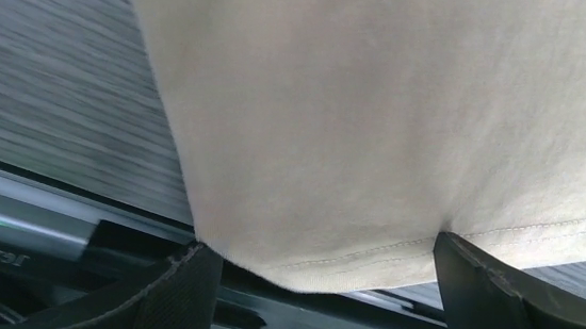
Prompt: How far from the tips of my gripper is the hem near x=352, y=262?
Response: Approx. 0.010 meters

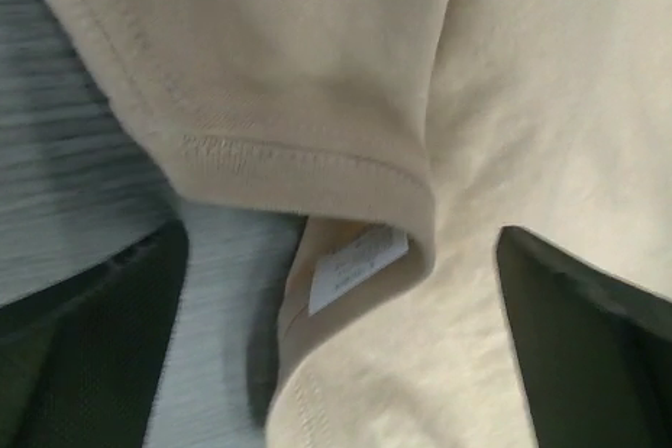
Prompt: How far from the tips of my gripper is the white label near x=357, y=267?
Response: Approx. 0.012 meters

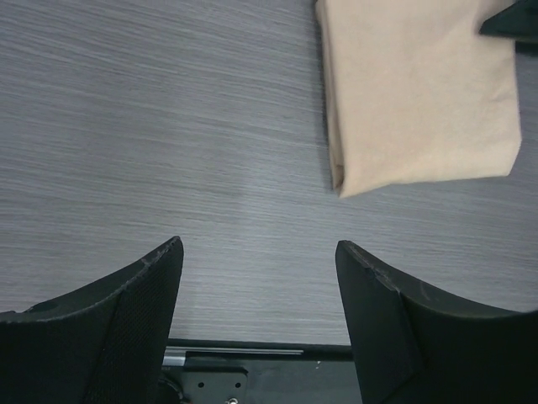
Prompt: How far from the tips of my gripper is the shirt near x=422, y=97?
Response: Approx. 0.267 meters

